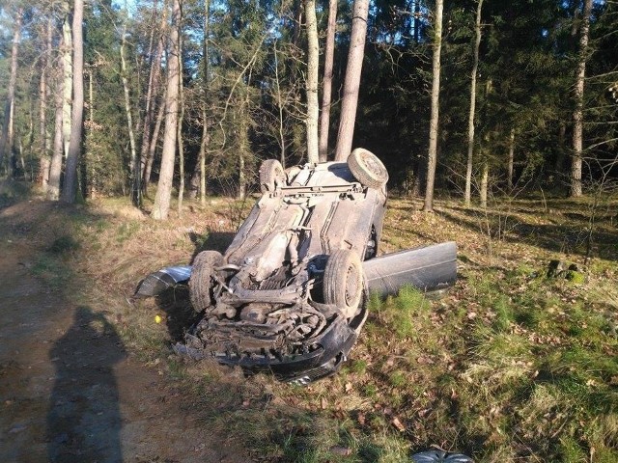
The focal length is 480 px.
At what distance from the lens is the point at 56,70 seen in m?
23.3

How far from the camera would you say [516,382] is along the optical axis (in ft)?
17.6

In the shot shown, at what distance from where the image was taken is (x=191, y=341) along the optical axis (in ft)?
19.0

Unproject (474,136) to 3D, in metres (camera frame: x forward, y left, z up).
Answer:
(19.08, -6.53, 3.75)

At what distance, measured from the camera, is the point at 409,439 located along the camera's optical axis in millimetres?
5051

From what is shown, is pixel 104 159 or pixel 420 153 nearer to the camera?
pixel 420 153

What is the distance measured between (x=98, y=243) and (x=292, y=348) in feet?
27.8

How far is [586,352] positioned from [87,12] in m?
29.8

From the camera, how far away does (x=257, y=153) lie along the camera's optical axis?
26688mm

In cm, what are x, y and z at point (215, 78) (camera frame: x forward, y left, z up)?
(2025, 390, 641)

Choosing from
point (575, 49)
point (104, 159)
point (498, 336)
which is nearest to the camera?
point (498, 336)

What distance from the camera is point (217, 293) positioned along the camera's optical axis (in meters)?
6.32

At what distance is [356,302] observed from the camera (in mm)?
6398

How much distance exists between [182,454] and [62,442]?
1.13 m

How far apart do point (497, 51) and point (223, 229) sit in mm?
13979

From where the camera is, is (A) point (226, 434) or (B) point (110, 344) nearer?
(A) point (226, 434)

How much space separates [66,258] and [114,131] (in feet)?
68.7

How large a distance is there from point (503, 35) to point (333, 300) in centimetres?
1785

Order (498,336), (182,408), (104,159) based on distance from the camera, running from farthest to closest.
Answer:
(104,159) → (498,336) → (182,408)

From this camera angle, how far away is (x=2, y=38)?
3048cm

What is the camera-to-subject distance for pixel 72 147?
18.4m

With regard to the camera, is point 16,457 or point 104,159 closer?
point 16,457

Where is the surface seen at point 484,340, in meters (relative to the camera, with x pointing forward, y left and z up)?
(6.18, -2.24, -1.39)
